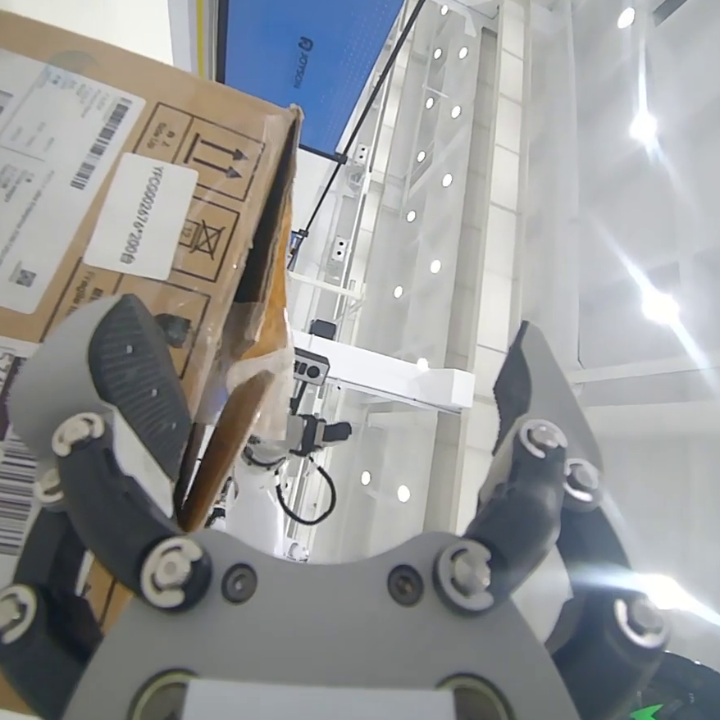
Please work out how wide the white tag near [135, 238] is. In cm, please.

2.9 centimeters

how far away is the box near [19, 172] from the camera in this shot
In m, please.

0.134 meters

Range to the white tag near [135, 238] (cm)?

13.9 centimeters

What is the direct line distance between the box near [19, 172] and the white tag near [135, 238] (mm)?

47 millimeters

